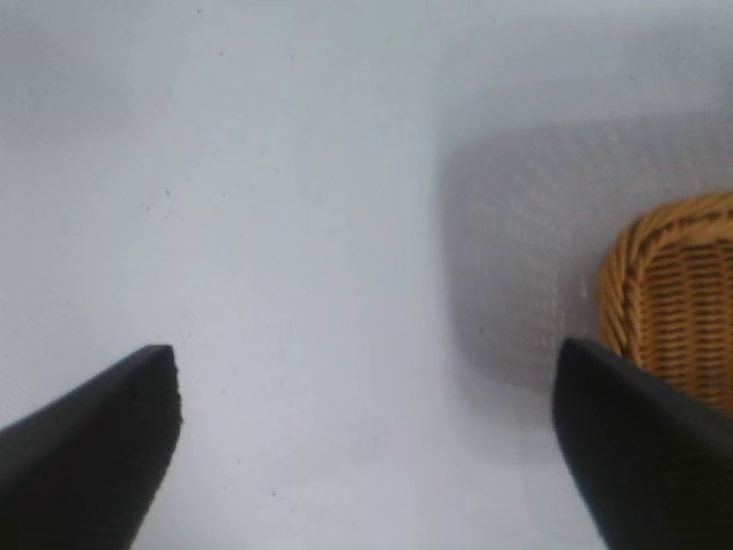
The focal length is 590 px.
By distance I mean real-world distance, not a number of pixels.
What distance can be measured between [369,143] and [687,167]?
178 mm

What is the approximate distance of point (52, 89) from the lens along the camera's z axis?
311 mm

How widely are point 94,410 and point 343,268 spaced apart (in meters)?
0.243

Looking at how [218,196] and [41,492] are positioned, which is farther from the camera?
[218,196]

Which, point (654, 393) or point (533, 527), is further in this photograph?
point (533, 527)

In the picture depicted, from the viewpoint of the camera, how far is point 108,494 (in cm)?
9.4

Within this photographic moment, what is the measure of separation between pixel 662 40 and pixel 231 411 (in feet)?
1.032

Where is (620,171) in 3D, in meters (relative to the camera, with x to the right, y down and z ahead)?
(0.137, -0.049, 0.332)

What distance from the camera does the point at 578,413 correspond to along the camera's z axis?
11.3 centimetres

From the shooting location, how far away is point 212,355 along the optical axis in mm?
334

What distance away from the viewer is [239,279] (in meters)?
0.330

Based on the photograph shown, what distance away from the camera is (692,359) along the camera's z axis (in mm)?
335

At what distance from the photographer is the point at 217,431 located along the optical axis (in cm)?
34.0

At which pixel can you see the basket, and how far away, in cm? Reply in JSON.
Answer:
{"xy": [676, 287], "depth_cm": 32.6}

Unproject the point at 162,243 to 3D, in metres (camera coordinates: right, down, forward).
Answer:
(-0.116, -0.009, 0.325)

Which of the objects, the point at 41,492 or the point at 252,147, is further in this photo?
the point at 252,147

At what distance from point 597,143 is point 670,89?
4.9 centimetres

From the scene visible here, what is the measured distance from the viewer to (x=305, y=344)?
1.103 ft
